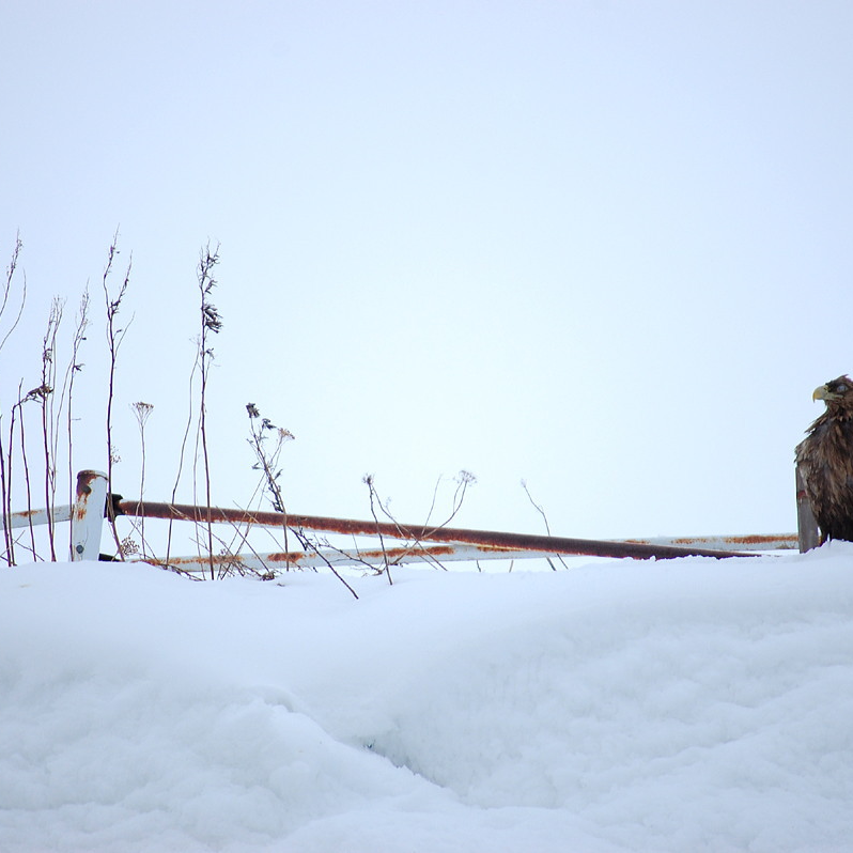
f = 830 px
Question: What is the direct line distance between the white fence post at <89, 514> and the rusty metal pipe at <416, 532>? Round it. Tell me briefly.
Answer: I get 1.4 meters.

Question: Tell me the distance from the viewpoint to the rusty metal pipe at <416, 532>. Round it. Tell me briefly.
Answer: Looks like 3.6 meters.

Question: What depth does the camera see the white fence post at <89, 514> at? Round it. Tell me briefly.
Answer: Its depth is about 3.6 meters.

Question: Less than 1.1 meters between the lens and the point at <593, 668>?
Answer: no

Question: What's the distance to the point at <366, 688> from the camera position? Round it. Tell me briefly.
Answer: Close to 2.1 meters.

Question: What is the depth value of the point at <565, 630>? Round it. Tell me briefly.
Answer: Somewhere near 2.1 meters.

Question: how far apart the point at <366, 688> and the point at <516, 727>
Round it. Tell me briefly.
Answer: The distance is about 0.4 meters.

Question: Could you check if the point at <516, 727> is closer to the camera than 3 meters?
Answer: yes

